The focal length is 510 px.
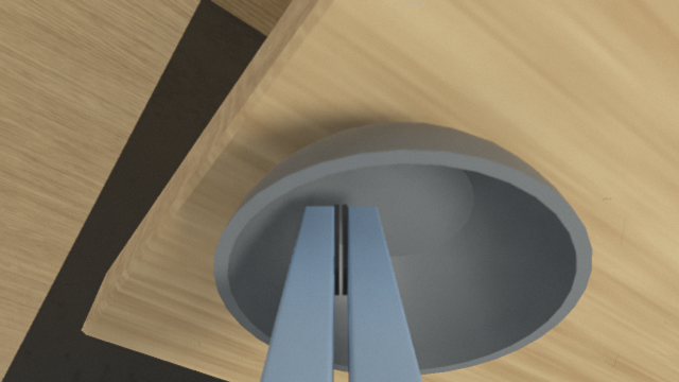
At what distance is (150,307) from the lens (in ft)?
0.575

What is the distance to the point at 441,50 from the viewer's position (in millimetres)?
105

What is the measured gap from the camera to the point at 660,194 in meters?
0.131

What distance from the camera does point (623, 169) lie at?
0.412ft

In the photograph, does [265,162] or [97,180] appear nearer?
[265,162]

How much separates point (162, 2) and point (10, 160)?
0.692 metres

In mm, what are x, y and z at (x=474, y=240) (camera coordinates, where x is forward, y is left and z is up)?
(136, -36, -13)

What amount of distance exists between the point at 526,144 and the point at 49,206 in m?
1.658

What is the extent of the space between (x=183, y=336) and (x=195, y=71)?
773 mm

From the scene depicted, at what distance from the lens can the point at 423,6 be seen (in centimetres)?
9.8

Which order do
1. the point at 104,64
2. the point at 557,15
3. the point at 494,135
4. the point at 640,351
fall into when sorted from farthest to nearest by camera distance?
the point at 104,64
the point at 640,351
the point at 494,135
the point at 557,15

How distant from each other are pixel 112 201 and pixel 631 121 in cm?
63.2

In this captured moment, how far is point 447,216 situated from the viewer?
0.133 meters

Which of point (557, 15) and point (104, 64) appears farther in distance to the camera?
point (104, 64)

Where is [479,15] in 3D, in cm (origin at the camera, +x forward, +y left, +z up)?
(9.9, -2.7, 3.4)

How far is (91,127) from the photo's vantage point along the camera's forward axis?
4.270ft

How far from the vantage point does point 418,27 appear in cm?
10.1
